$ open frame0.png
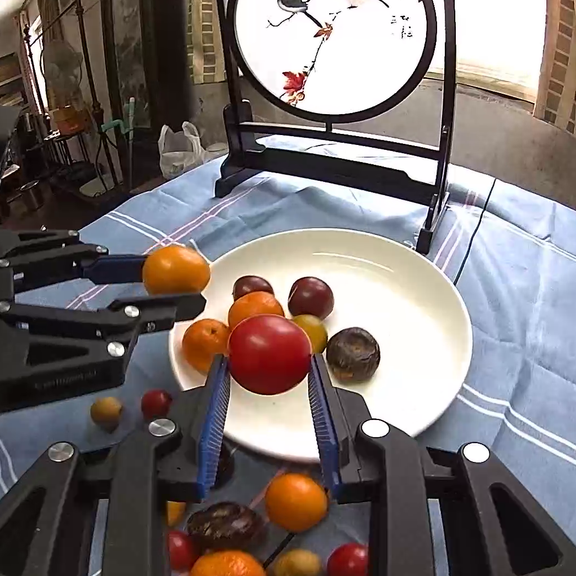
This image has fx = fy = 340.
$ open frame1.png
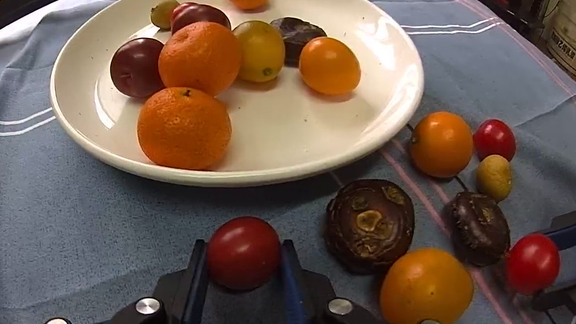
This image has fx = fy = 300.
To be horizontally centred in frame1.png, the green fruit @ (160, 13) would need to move right.
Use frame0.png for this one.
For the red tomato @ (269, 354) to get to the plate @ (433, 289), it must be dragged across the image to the right.
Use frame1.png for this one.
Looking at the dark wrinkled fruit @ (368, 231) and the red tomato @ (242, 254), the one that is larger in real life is the dark wrinkled fruit.
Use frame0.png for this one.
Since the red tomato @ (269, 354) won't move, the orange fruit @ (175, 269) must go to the right in the image to meet it.
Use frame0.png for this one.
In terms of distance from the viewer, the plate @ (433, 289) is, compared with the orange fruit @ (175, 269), farther.
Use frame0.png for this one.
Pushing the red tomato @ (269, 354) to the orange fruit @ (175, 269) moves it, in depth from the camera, farther
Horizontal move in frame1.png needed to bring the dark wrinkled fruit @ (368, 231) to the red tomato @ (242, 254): left.
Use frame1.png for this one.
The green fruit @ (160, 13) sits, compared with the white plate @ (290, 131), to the left in the photo.
